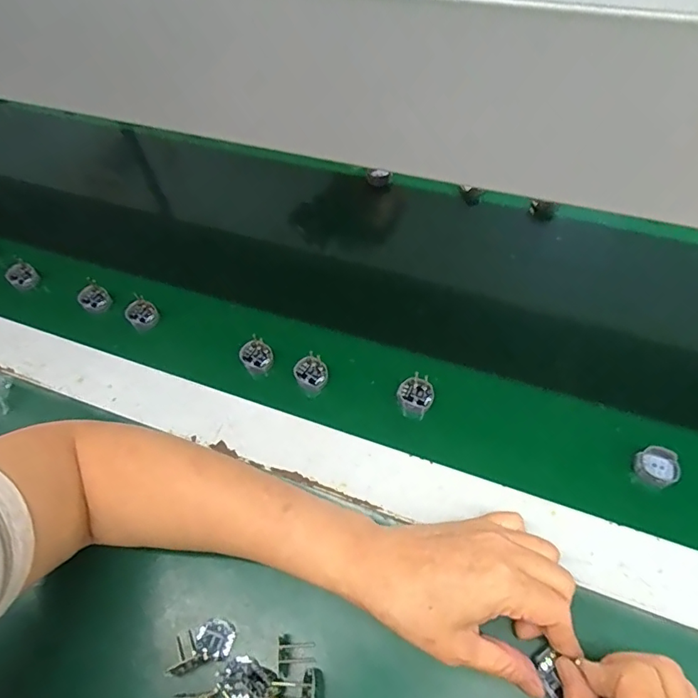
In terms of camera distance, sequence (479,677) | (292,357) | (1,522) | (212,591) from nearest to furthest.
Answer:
(1,522), (479,677), (212,591), (292,357)

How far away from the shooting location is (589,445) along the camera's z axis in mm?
389

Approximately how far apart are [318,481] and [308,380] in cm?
9.0

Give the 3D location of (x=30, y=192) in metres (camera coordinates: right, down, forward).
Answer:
(-0.622, -0.306, 0.965)

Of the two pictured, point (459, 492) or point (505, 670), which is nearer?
point (505, 670)

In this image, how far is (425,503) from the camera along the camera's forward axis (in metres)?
0.358

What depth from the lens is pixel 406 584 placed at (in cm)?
28.0

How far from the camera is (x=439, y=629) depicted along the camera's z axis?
0.273 metres

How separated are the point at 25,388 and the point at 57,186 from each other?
26.45 inches

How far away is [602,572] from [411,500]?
0.430 ft

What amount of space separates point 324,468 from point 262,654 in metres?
0.126

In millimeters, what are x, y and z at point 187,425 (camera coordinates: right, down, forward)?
(-131, 62, 400)

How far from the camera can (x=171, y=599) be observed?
333mm

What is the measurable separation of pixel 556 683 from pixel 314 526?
0.548 feet

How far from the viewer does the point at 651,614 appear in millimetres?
309

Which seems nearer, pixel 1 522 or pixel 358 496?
pixel 1 522

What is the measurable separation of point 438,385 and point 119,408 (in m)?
0.271

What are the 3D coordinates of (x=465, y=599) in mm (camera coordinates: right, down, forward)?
(63, 137, 270)

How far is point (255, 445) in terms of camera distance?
0.395 metres

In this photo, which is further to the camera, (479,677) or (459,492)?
(459,492)

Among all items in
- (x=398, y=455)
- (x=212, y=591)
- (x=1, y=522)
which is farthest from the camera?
(x=398, y=455)

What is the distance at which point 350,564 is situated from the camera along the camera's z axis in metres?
0.289

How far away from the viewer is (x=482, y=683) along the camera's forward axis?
299 mm
